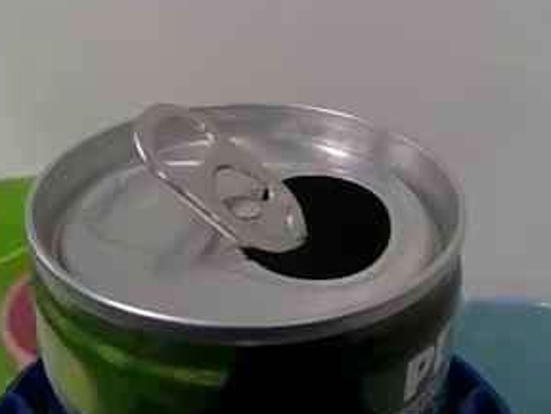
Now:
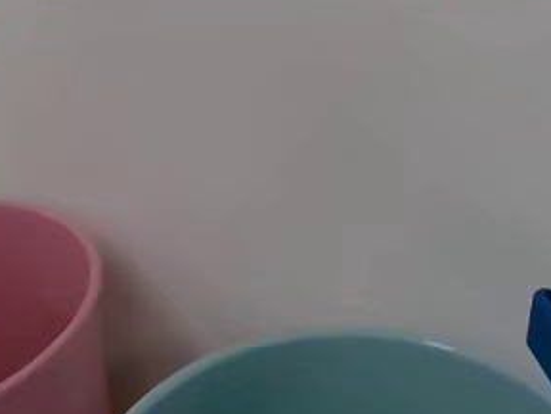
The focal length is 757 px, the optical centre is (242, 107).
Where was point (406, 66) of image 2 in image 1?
[536, 91]
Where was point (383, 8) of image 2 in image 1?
[517, 51]
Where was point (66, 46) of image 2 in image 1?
[274, 92]
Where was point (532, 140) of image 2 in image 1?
out of view
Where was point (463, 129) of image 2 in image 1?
out of view
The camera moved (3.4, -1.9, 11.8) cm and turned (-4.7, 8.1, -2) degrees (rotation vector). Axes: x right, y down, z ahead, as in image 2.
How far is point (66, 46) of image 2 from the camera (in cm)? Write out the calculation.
In image 1: (274, 92)
Lens distortion: small
With the camera's turn undone = (274, 92) rotated by (4.7, -8.1, 2) degrees = (168, 29)
Shift in x = 168 − 66 = 102 px
Pixels from centre = 168 − 242 = -74 px
Depth = (focal length × move right − pixels from centre × move ahead) / shift = (757 × 3.4 − (-74) × 11.8) / 102 = (2573.8 − (-873.2)) / 102 = 3447 / 102 = 33.8 cm
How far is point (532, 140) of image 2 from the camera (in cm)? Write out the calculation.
In image 1: out of view, so can't triangulate
Estimated depth ≈ 23.5 cm
